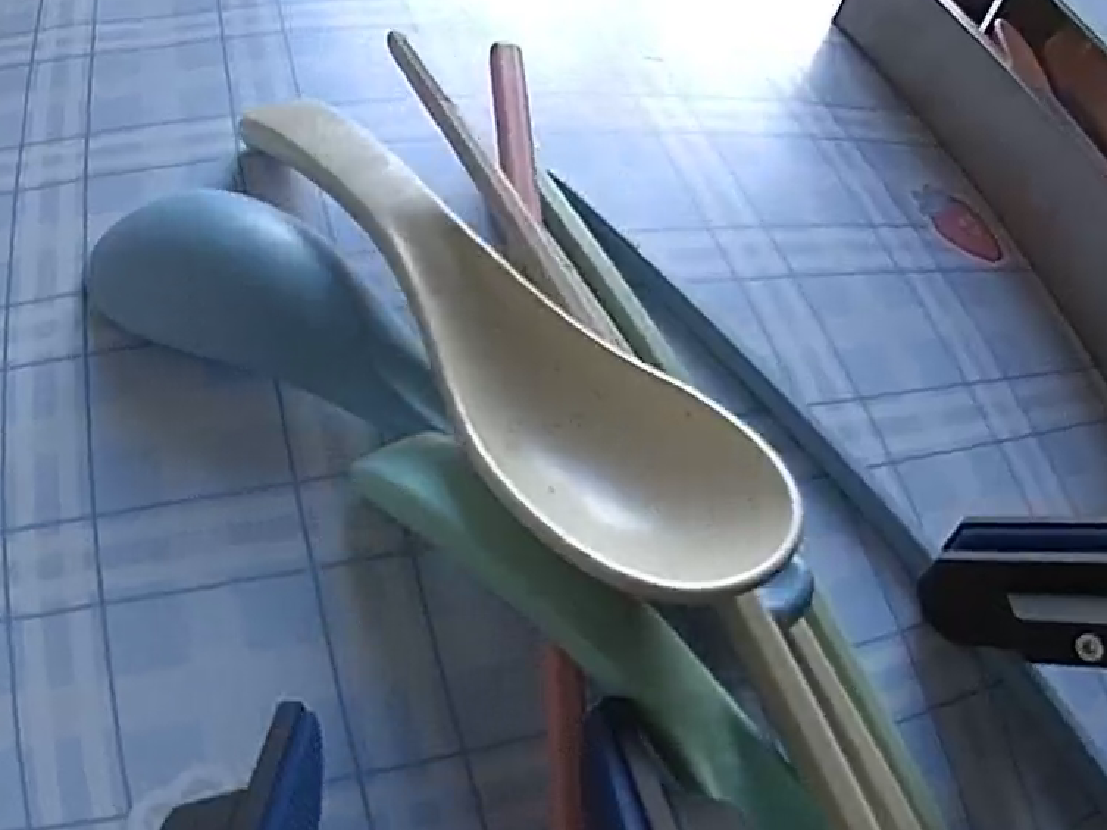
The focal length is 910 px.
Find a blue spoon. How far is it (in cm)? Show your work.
Position in the image: (213, 276)
Opposite edges: (255, 373), (315, 230)
Size in the image = sqrt((315 - 255)**2 + (373 - 230)**2) = 155 px
Real size ~ 2.7 cm
Depth = focal length * real size / size in the image = 910 * 2.7 / 155 = 15.9 cm
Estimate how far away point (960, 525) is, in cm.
15.8
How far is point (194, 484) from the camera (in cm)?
15.1
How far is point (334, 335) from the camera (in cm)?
15.0
